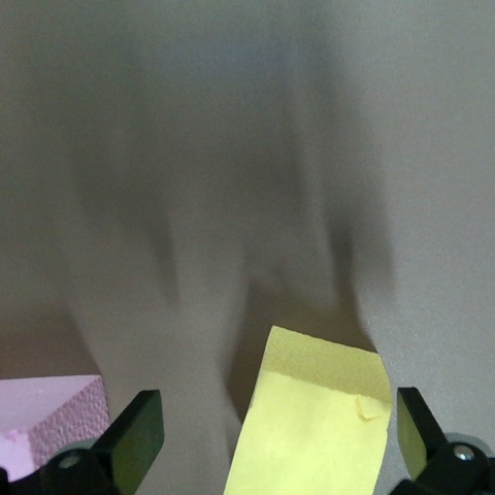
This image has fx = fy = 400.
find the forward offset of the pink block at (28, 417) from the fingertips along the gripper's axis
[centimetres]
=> 1.7 centimetres
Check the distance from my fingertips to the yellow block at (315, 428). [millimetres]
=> 19 millimetres
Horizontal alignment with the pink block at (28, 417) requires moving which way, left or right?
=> left
